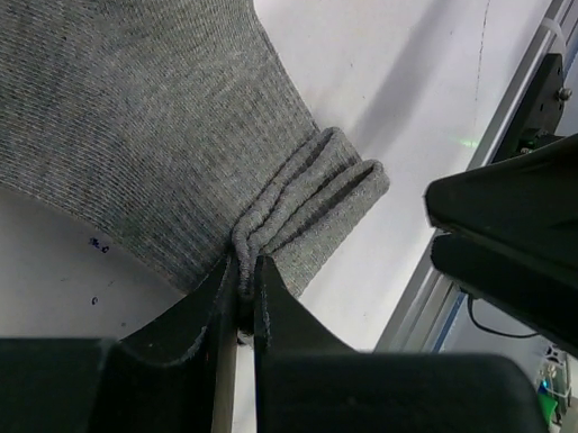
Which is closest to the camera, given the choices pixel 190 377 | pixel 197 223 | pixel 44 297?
pixel 190 377

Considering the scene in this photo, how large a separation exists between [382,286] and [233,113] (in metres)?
0.146

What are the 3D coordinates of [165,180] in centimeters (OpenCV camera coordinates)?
(-3.6, -1.0, 12.6)

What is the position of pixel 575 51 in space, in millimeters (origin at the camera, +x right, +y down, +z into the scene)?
(264, -153, 415)

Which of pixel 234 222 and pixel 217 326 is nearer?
pixel 217 326

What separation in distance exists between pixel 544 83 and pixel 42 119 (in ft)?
1.190

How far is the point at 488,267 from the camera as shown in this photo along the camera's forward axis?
0.530ft

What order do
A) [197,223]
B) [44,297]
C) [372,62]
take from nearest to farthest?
1. [44,297]
2. [197,223]
3. [372,62]

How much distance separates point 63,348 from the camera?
0.034 metres

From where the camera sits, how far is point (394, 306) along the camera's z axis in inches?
10.41

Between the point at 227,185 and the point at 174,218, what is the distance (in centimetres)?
2.2

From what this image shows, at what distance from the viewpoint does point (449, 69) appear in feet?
0.811

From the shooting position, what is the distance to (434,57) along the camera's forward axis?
232mm

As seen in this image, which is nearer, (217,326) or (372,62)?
(217,326)

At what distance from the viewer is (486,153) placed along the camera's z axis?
0.316m

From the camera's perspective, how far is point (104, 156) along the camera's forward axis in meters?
0.111

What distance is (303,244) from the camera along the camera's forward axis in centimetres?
15.8

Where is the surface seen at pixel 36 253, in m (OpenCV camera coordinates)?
(-0.063, 0.009, 0.106)

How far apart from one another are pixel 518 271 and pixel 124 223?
0.435ft

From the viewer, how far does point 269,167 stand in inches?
6.10

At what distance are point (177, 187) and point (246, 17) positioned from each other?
0.189 ft

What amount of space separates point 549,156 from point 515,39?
222 mm
